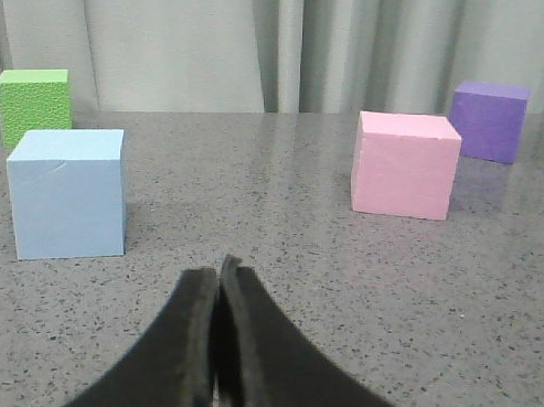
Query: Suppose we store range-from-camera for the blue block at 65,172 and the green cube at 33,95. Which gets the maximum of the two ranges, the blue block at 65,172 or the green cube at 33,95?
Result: The green cube
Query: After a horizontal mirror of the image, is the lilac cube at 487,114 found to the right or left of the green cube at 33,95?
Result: Left
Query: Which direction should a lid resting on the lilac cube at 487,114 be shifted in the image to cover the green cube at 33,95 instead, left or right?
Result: Left
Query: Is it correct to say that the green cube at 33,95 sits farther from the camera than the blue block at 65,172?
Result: Yes
